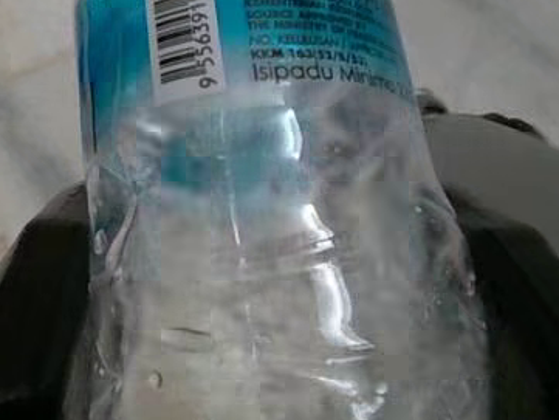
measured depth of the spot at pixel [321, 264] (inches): 3
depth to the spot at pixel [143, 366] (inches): 3
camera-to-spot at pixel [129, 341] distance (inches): 3
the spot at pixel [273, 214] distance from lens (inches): 3
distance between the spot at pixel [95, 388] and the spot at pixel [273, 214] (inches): 1
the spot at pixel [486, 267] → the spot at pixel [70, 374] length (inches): 2
